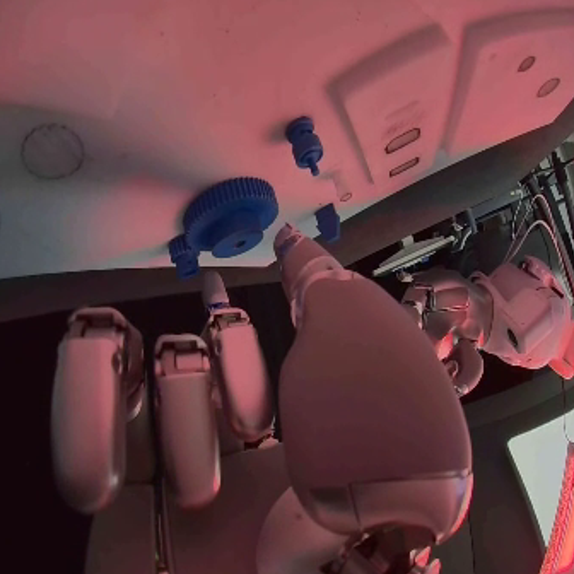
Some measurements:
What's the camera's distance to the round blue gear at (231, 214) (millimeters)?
Approx. 125 mm

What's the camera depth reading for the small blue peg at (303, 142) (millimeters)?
Approx. 99 mm

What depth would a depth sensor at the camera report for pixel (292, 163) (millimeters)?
Approx. 129 mm

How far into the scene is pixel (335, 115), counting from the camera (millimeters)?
Approx. 102 mm

